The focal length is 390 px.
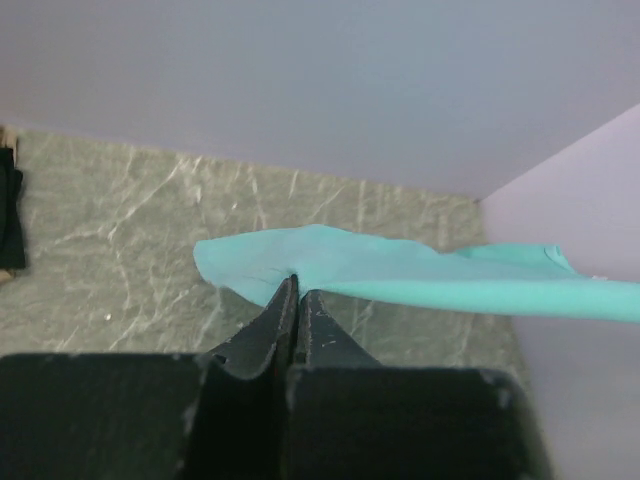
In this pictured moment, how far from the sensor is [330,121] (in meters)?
0.634

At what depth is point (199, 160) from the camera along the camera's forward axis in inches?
25.85

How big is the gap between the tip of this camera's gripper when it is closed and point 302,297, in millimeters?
25

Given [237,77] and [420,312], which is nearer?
[237,77]

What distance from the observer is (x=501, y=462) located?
0.094 feet

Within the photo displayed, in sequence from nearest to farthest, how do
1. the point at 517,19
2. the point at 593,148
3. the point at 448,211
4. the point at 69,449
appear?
the point at 69,449, the point at 517,19, the point at 593,148, the point at 448,211

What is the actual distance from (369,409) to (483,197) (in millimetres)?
1027

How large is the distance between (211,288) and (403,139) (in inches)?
16.58

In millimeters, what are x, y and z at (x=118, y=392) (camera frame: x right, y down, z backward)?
(-17, 12, -32)

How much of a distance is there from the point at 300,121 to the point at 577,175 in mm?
570

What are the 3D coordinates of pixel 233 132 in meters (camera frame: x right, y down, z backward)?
(-0.136, -0.176, -0.626)

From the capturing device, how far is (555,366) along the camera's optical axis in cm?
78.1

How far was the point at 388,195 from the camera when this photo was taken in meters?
0.828

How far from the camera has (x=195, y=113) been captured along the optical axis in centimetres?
57.8

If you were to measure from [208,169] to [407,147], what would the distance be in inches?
14.21

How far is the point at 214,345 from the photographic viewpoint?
55.4cm

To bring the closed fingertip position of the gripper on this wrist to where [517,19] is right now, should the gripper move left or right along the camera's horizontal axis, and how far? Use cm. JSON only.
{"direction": "right", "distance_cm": 26.1}

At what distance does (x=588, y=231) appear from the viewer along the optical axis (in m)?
0.749

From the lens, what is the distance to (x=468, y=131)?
0.704m

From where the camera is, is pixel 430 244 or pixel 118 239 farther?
pixel 430 244

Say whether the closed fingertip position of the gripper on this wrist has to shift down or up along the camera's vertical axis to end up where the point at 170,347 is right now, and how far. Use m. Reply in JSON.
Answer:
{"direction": "down", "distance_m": 0.124}

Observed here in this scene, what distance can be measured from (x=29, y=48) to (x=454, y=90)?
0.568 metres

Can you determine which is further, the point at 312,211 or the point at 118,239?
the point at 312,211

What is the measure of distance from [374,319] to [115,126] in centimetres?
52.0

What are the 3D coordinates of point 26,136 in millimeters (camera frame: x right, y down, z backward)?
(-413, -150, -547)

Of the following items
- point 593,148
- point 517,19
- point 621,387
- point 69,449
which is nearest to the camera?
point 69,449

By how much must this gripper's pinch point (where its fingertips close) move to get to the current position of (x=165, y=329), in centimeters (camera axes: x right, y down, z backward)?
(-20.3, 10.1, -38.3)
